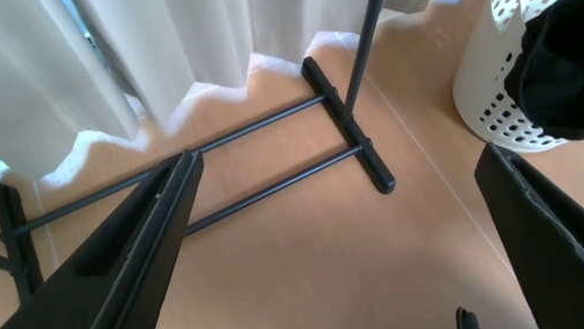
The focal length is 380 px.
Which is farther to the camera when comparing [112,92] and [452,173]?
[452,173]

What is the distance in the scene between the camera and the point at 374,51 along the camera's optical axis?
105.4 cm

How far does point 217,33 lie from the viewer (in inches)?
30.87

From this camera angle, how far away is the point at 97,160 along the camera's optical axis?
0.910 m

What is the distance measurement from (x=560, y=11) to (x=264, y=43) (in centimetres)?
62.6

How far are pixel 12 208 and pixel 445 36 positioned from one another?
117.1 centimetres

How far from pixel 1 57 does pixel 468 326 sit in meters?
0.867

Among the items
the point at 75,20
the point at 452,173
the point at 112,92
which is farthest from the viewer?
the point at 452,173

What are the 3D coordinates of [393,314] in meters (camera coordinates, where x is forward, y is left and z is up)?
(0.756, -0.208, -0.307)

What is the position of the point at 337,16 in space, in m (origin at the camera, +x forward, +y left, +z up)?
(1.002, -0.120, 0.387)

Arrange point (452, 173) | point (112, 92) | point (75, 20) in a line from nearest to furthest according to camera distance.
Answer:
point (75, 20) → point (112, 92) → point (452, 173)

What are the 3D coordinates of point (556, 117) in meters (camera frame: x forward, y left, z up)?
(0.578, -0.418, 0.075)

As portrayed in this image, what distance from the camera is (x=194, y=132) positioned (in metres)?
0.946

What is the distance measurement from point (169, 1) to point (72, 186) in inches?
18.52

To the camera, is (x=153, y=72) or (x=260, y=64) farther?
(x=260, y=64)

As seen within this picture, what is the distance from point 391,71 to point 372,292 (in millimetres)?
584

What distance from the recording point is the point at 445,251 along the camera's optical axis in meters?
0.811

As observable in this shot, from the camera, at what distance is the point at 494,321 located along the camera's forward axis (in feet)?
2.452

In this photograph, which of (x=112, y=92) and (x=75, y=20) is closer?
(x=75, y=20)

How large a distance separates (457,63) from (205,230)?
31.62 inches

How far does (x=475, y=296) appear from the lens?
0.769 metres

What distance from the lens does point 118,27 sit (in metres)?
0.649

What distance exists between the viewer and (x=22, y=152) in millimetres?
777
